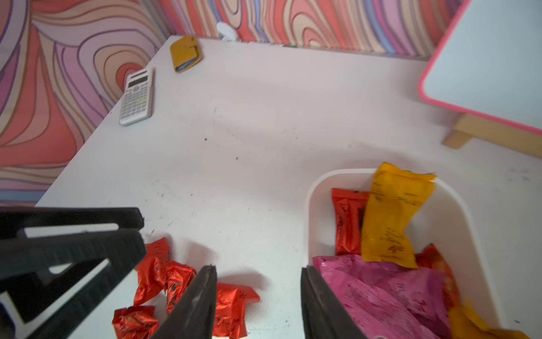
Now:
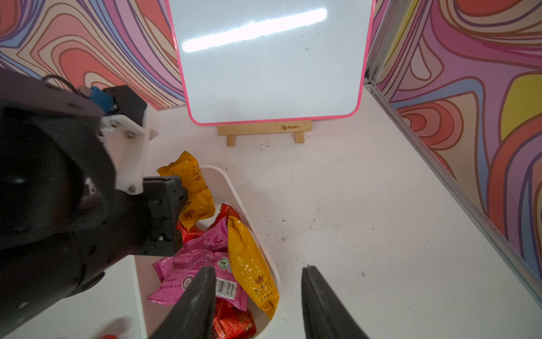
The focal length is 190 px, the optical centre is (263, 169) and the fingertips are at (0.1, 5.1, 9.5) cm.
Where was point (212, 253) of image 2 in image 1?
[411, 318]
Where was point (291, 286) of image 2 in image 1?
out of view
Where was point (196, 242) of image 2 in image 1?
[381, 279]
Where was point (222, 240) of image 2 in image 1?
[426, 303]
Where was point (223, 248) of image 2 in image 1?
[427, 317]
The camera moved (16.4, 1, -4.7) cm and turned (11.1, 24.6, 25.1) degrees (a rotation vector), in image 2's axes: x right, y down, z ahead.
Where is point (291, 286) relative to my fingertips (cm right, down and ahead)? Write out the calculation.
In image 1: out of view, so can't triangulate
Depth by eye ≈ 28.6 cm
Right of the camera ≈ 4.3 cm
Down from the camera ≈ 16.5 cm
From the fingertips = (right, down, depth) − fingertips = (4.3, 16.5, 28.6) − (0.1, 5.1, 9.5) = (4.2, 11.4, 19.1) cm
Between the fingers? no
